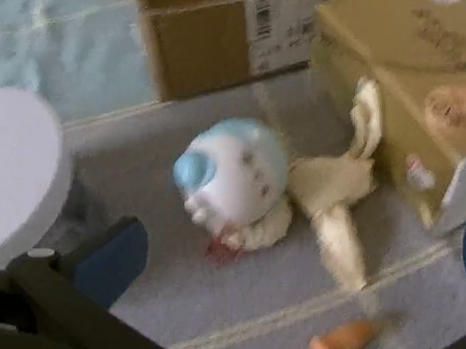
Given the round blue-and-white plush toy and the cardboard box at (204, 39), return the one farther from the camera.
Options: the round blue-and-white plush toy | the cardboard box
the cardboard box
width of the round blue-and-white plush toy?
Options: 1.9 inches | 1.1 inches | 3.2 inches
1.9 inches
